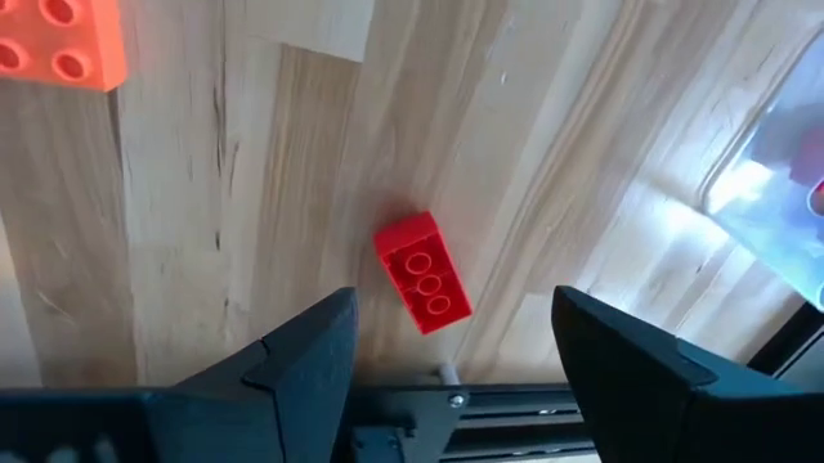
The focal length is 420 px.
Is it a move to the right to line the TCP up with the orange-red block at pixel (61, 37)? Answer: no
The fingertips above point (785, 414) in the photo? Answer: yes
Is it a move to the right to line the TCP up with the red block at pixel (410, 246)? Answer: no
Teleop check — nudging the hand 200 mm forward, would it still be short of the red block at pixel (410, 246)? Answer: no
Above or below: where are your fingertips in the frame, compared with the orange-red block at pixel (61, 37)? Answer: below
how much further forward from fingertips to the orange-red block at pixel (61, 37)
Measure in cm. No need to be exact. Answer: 4 cm
